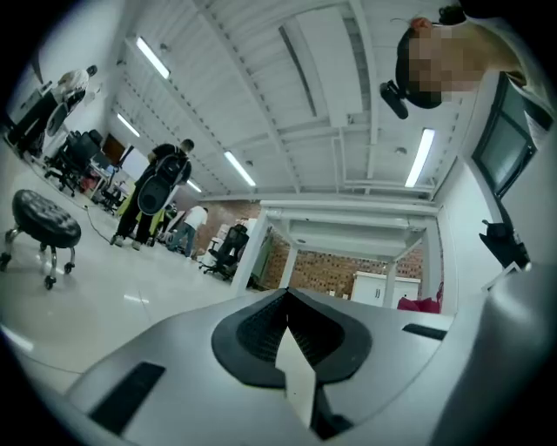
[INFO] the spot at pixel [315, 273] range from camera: 240.9 cm
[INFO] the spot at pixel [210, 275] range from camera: 216.1 cm
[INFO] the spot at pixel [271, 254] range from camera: 296.5 cm
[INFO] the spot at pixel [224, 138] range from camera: 276.5 cm
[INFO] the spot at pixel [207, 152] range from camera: 333.3 cm
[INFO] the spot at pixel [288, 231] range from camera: 62.9 cm
